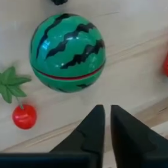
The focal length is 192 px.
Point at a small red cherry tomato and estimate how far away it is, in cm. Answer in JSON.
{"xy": [24, 116], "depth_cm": 19.1}
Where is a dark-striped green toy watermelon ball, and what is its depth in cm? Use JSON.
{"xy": [67, 52], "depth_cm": 13.1}
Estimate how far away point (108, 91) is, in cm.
22.3
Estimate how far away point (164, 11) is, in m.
0.197
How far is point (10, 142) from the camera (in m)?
0.220
